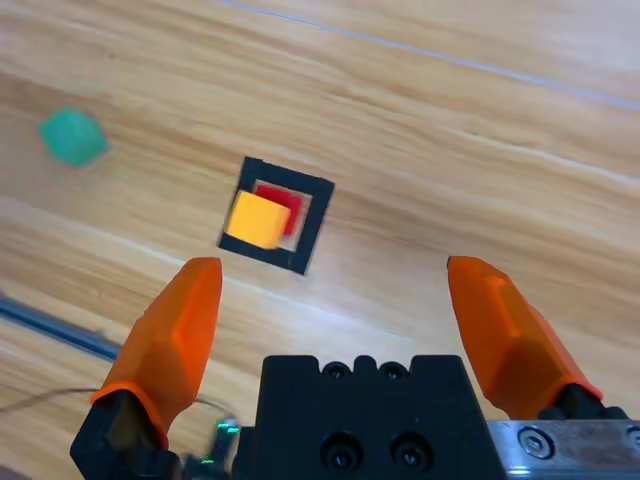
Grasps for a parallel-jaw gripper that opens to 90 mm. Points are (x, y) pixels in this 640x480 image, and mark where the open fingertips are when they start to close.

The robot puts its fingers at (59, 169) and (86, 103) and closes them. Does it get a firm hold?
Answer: Yes

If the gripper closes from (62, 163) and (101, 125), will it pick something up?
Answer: Yes

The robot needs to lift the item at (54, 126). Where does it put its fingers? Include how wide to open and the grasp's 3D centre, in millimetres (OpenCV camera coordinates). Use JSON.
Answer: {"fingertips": [[77, 178], [81, 99]], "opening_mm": 87, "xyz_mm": [-267, -121, 432]}

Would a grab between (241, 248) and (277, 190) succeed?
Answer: Yes

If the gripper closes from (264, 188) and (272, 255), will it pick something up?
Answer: Yes

